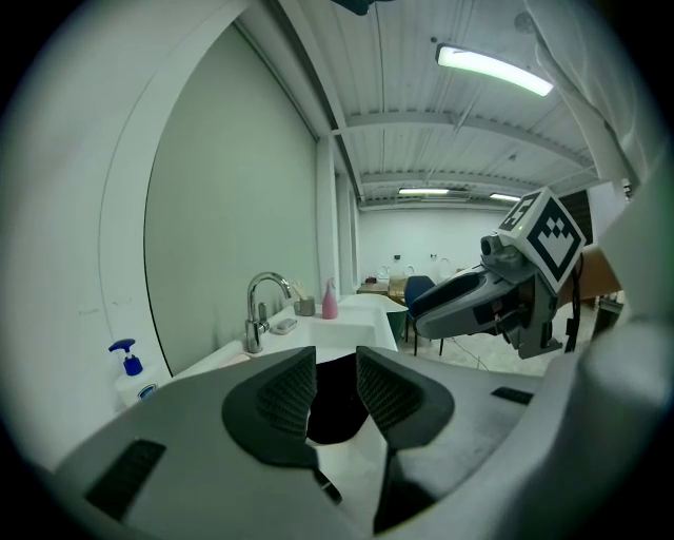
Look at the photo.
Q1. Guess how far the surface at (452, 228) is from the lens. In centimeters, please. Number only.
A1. 427

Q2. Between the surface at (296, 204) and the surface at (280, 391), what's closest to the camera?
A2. surface at (280, 391)

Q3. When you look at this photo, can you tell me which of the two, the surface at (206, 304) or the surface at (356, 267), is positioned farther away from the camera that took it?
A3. surface at (356, 267)

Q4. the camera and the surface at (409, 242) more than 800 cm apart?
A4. no

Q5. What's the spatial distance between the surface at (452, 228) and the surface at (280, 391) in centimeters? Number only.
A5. 571

